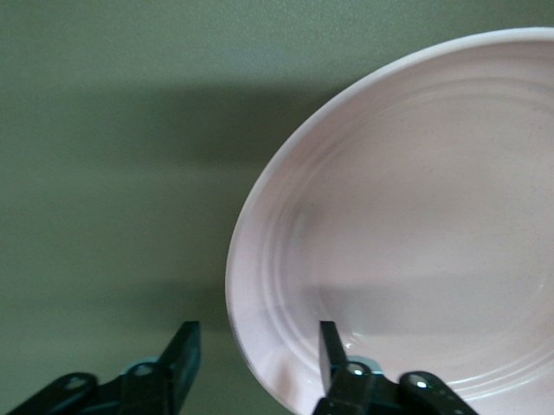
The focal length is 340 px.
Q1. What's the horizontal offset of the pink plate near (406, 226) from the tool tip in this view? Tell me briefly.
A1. 0.066 meters to the right, approximately.

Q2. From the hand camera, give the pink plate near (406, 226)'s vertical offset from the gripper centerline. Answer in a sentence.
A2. Move 0.057 meters up.

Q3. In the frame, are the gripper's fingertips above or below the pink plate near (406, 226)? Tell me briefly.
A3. In the frame, the gripper's fingertips are below the pink plate near (406, 226).

